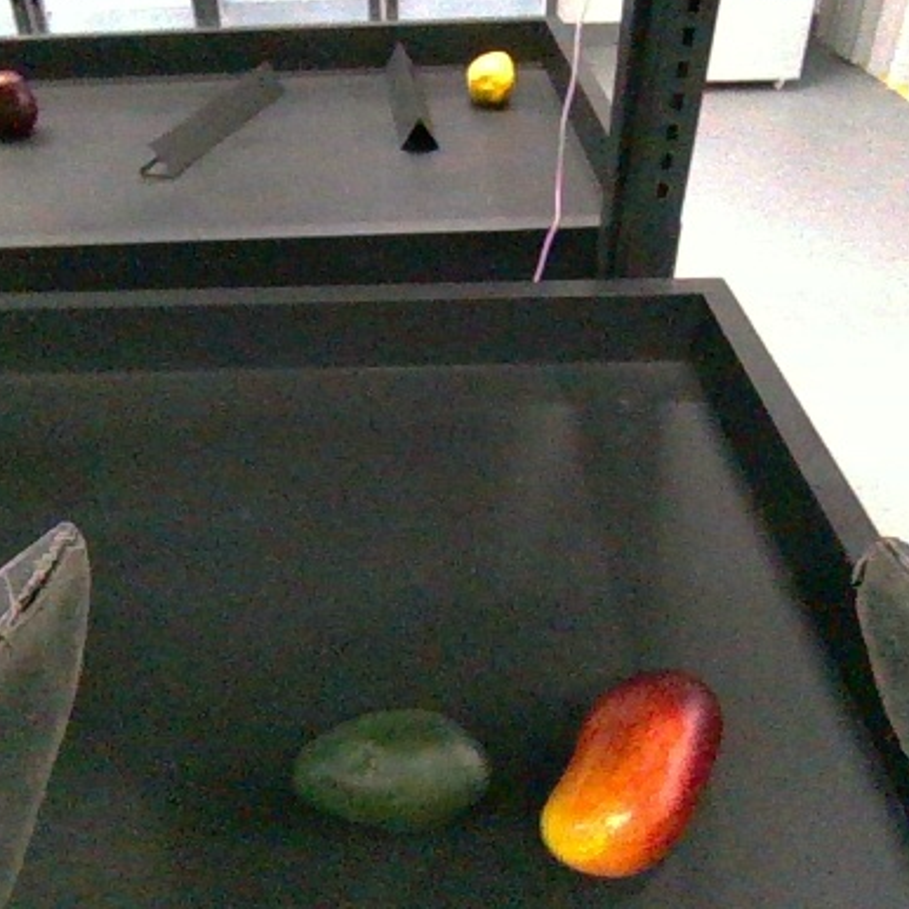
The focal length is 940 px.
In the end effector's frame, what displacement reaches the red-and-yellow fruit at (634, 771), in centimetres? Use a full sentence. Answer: The hand-frame displacement from the fingertips to the red-and-yellow fruit at (634, 771) is 10.7 centimetres to the right, 33.2 centimetres down and 21.5 centimetres forward.
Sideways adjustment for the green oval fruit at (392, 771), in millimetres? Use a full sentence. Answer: Taken left-right from the claw, the green oval fruit at (392, 771) is located 11 millimetres to the left.
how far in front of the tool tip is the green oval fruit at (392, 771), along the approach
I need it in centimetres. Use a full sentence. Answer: Along the tool axis, the green oval fruit at (392, 771) sits beyond the tool tip by 22.3 centimetres.
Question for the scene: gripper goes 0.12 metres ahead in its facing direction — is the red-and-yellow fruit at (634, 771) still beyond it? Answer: Yep.
